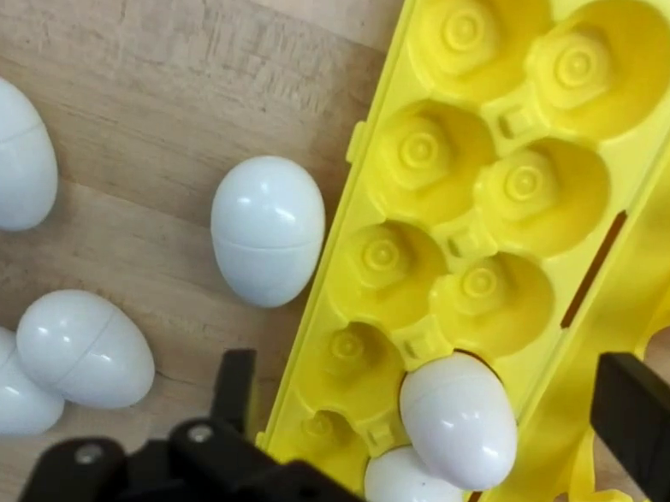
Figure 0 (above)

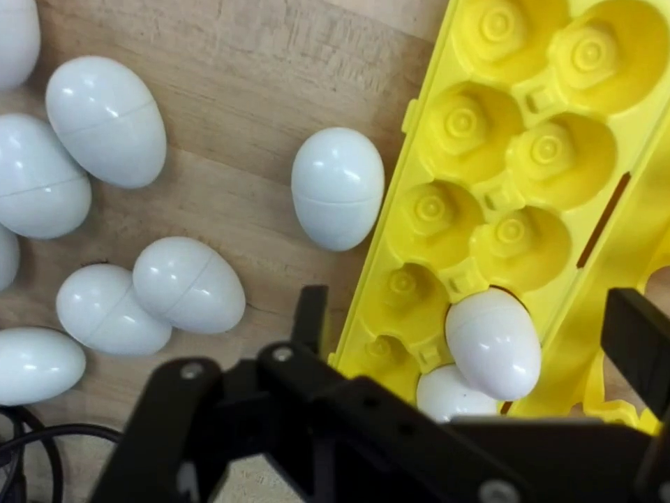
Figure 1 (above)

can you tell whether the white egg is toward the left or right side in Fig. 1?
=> right
